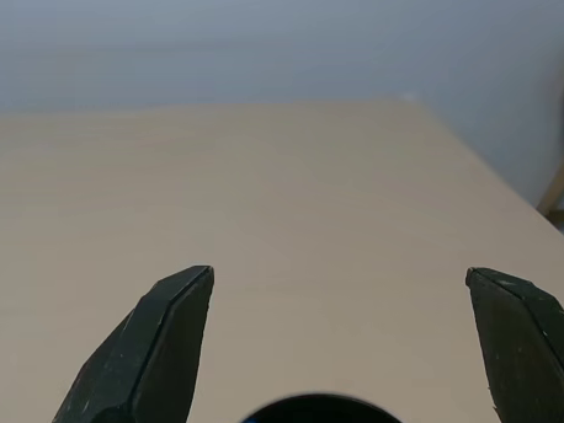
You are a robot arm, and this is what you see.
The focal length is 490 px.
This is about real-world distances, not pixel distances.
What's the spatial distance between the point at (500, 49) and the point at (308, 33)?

0.53 m

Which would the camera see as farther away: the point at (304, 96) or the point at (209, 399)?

the point at (304, 96)

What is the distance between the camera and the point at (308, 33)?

1.28 m

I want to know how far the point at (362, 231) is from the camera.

0.54 m

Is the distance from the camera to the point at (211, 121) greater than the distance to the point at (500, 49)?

no

